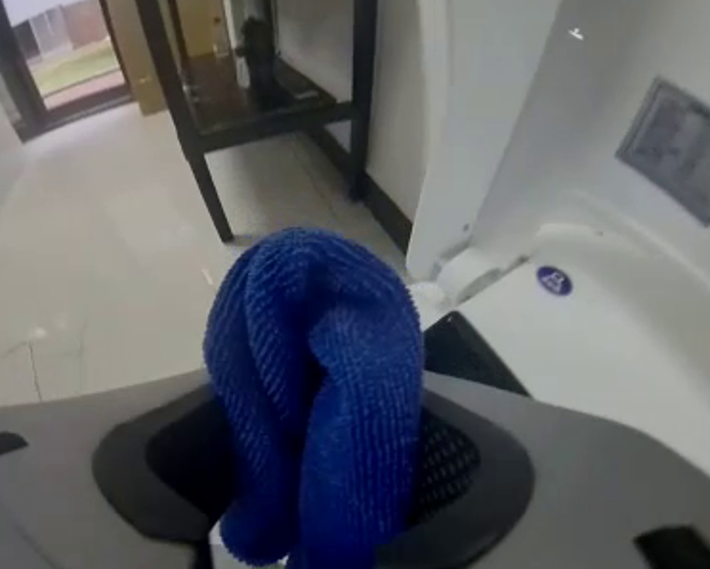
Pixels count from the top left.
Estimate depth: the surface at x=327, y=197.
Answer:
94.4 centimeters
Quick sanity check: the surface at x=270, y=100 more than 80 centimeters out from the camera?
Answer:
No
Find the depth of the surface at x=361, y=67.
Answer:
56.8 centimeters
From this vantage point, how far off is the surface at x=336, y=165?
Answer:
102.3 centimeters
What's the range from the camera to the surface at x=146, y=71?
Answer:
116.5 centimeters
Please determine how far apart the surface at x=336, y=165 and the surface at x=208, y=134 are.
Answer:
58.2 centimeters
